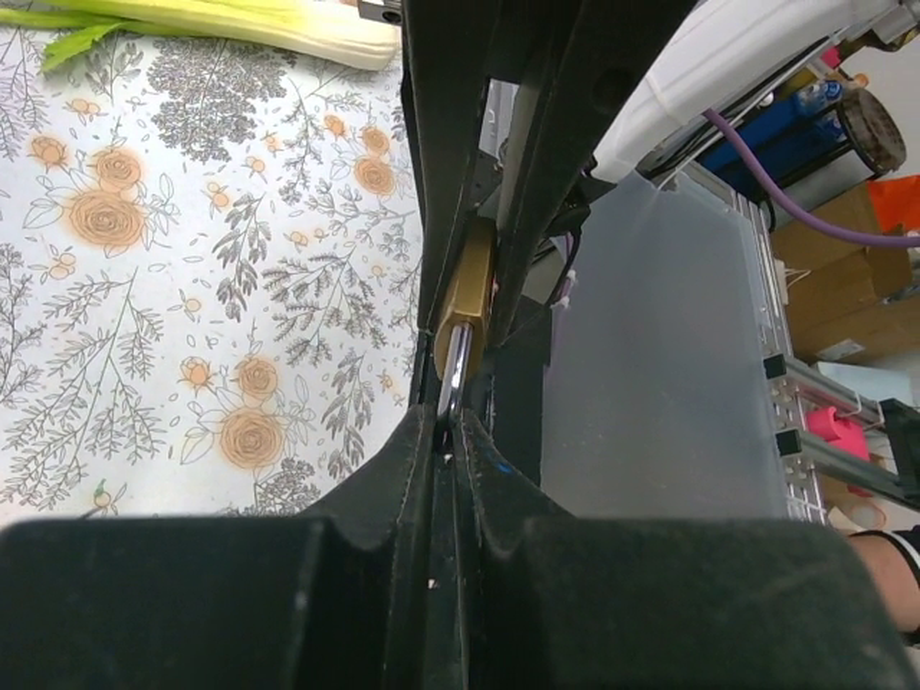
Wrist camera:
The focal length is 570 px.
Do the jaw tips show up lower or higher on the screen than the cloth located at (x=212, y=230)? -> The jaw tips are lower in the photo.
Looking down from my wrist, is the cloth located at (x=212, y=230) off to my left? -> Yes
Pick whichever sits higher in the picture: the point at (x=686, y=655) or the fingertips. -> The fingertips are higher in the picture.
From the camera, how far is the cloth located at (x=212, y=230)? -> Estimated at 15.8 inches.
